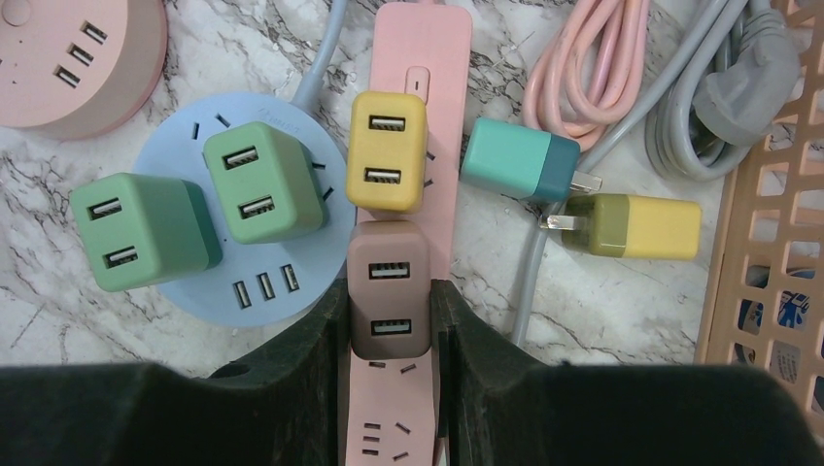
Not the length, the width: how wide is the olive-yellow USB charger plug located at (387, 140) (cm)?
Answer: about 2.6cm
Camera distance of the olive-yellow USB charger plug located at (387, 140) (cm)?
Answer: about 14.4cm
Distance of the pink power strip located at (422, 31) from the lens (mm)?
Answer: about 186mm
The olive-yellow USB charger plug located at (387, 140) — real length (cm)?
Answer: about 4.0cm
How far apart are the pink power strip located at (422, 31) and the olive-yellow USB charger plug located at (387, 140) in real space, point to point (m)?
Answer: about 0.073m
